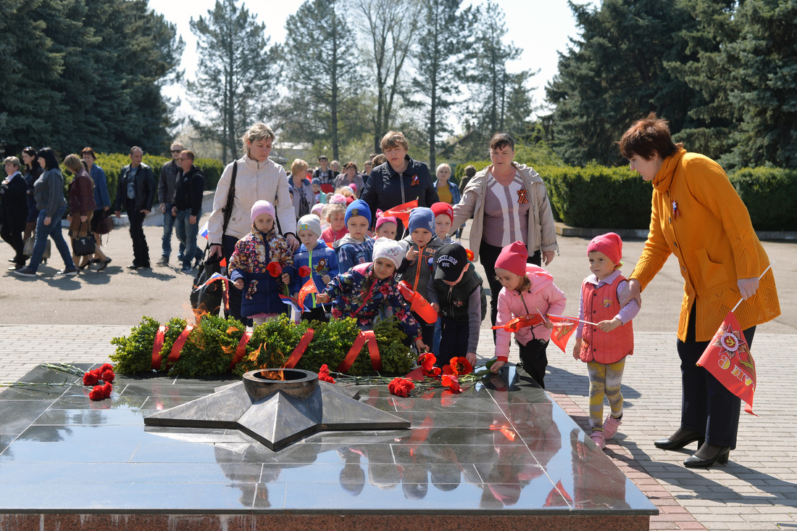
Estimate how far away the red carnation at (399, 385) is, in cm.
479.7
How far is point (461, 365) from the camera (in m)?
5.270
